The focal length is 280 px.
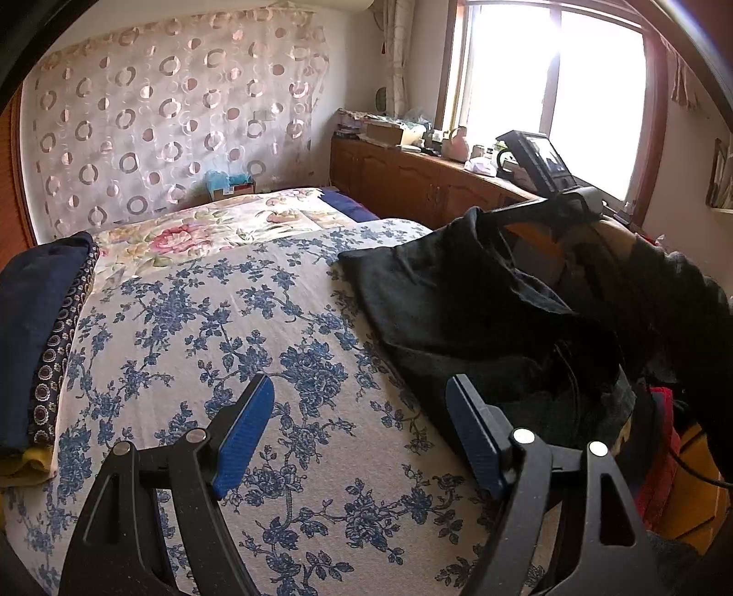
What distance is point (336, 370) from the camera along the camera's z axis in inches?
9.18

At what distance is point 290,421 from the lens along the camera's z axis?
0.629ft

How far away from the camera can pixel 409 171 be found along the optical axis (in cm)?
158.1

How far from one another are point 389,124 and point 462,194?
0.72 m

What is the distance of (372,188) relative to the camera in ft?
6.19

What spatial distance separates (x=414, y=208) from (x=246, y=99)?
55.24 inches

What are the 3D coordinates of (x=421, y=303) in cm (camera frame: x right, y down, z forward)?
(6.4, -0.7, 29.7)

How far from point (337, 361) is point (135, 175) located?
2009 millimetres

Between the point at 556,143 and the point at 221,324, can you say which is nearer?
the point at 221,324

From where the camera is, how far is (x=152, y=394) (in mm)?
182

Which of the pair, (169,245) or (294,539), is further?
(169,245)

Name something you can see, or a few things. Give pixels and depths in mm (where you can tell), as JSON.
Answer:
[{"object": "bright window", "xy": [550, 83]}, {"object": "black garment", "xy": [458, 312], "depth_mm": 281}, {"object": "wooden cabinet", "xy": [412, 179], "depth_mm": 1589}]

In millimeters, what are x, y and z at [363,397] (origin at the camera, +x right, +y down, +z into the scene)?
(2, 68, 216)

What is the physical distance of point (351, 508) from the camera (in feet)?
0.48

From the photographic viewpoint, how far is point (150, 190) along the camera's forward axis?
140.5 cm

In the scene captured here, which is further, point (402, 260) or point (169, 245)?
point (169, 245)

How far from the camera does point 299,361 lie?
0.24 m

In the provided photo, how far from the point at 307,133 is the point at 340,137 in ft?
0.87
